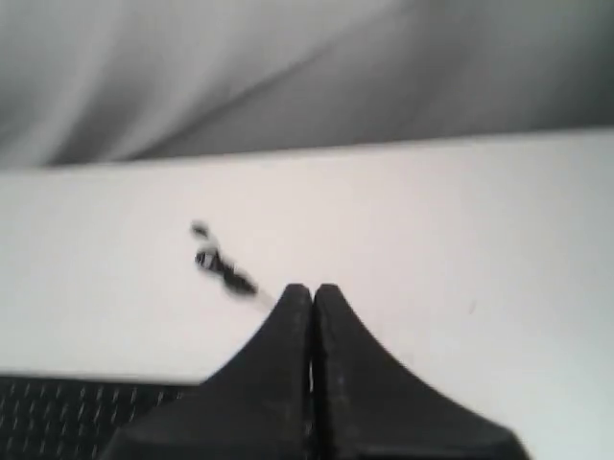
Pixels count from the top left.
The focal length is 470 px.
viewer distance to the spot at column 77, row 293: 61.4 centimeters
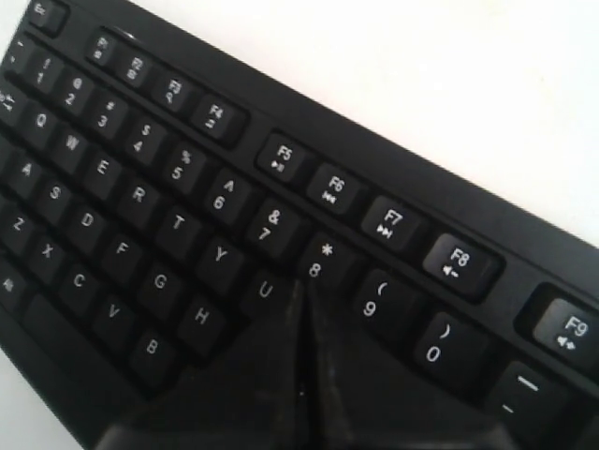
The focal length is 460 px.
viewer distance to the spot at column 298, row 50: 16.7 centimeters
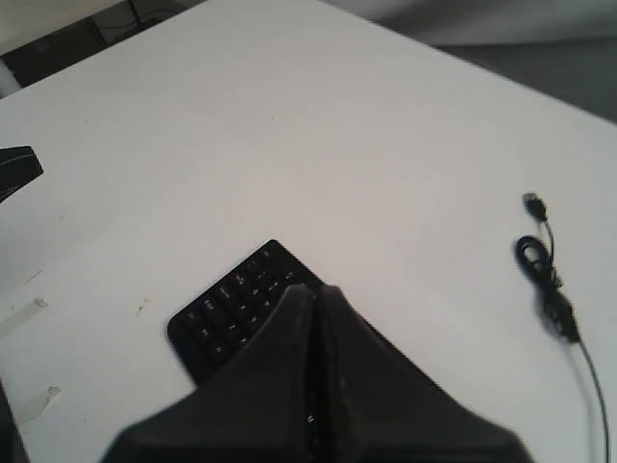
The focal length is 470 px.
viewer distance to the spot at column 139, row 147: 68.4 centimeters
